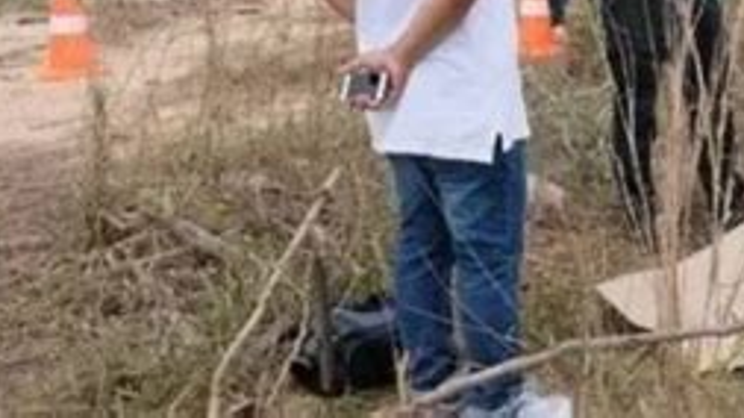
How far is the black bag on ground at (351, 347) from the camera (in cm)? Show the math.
Endpoints: (291, 364), (395, 363)
Real span ≈ 24.1 cm
Apparent span = √((395 - 291)² + (364 - 363)²) = 104 px
Focal length ≈ 1840 px
Depth = focal length × real span / apparent span = 1840 × 24.1 / 104 = 426.4 cm
